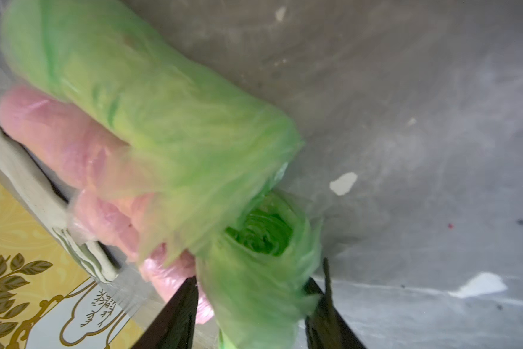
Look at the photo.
* **hand-frame displacement to the green roll:** right: 6 mm / up: 27 mm / back: 14 mm
